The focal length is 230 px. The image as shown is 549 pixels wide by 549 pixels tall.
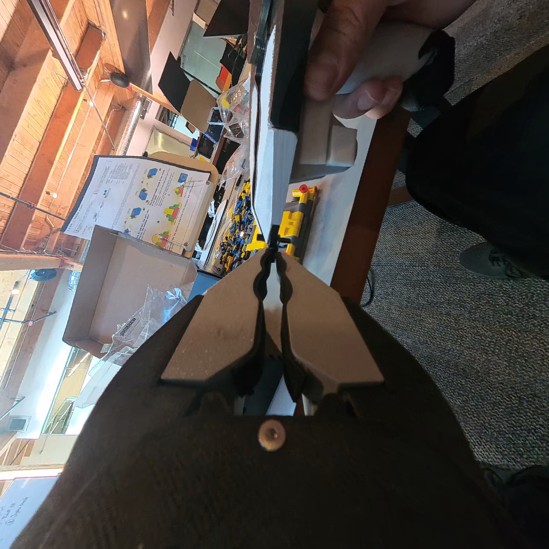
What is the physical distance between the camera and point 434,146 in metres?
0.25

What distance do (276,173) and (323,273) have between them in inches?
3.24

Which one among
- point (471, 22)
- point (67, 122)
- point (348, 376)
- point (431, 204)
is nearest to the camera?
point (348, 376)

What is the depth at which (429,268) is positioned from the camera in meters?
0.80

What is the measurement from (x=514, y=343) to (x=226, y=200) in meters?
0.86

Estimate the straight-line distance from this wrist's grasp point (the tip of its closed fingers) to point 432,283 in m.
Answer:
0.82

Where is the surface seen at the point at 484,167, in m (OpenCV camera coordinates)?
(0.187, -0.095, 0.205)

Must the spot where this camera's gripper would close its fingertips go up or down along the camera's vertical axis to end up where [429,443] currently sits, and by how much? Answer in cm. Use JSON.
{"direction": "down", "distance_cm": 5.3}

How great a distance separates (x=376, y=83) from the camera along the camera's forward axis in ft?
0.45

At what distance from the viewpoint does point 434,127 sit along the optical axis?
0.26 m

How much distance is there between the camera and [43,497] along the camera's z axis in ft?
7.67

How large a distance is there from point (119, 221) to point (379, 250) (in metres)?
0.98

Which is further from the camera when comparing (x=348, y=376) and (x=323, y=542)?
(x=348, y=376)

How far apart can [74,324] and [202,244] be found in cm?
42.8

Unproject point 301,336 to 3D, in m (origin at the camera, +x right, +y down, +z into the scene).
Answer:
(0.009, 0.021, 0.078)

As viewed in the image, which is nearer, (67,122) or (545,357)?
(545,357)

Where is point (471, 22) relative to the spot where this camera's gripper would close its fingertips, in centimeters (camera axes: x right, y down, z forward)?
(80.0, -101.0, 78.5)

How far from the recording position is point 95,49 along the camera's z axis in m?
4.56

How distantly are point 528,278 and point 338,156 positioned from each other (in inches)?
29.57

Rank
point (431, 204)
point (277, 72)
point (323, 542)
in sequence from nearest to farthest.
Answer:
point (323, 542)
point (277, 72)
point (431, 204)

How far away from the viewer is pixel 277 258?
12.6 cm

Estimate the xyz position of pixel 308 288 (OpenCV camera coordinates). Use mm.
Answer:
(15, 6, 100)

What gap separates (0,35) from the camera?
2968mm

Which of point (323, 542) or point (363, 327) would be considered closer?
point (323, 542)

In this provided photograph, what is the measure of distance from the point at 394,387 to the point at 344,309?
3.2 centimetres

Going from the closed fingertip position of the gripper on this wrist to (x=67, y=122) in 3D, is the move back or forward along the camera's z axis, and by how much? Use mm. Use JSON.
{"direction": "forward", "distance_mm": 4306}

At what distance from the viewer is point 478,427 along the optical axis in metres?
0.57
